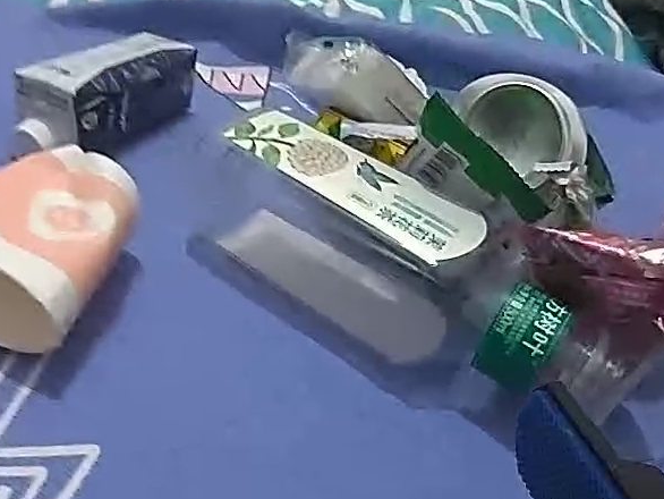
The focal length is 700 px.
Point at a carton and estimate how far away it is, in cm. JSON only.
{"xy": [109, 90], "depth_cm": 37.2}
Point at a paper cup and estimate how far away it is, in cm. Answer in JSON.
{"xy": [19, 244], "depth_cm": 25.5}
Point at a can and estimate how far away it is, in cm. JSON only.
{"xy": [514, 124], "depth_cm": 28.4}
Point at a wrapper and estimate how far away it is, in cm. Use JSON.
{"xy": [629, 280], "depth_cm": 22.7}
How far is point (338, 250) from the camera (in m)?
0.345
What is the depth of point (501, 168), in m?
0.268
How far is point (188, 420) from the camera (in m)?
0.250
